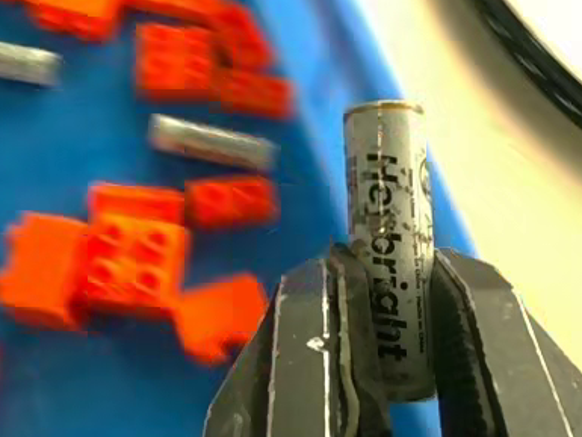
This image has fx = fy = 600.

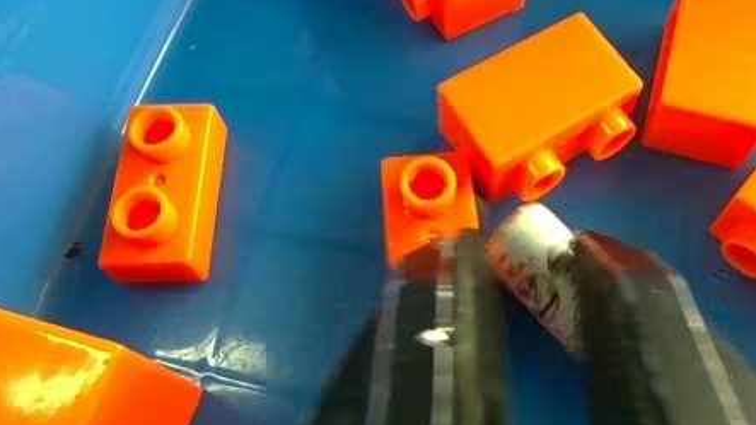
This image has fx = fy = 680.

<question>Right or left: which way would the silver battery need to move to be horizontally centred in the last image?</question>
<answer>left</answer>
